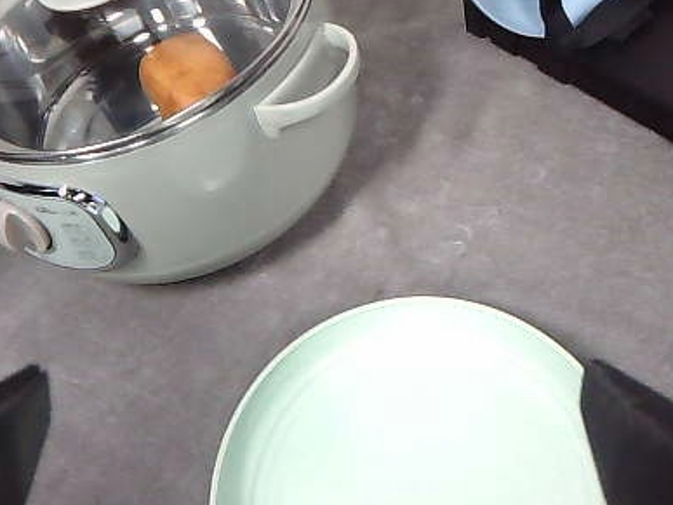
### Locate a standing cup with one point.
I'd need a view that shows the standing cup, and this one doesn't.

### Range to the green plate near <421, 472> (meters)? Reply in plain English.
From the lens, the green plate near <421, 472> is about 0.396m away.

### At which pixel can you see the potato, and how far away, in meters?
<186, 72>, 0.468m

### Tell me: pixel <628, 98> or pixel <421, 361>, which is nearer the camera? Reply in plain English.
Of pixel <628, 98> and pixel <421, 361>, nearest the camera position is pixel <421, 361>.

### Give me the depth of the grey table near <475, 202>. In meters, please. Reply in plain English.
Along the camera's viewing axis, the grey table near <475, 202> is 0.492m out.

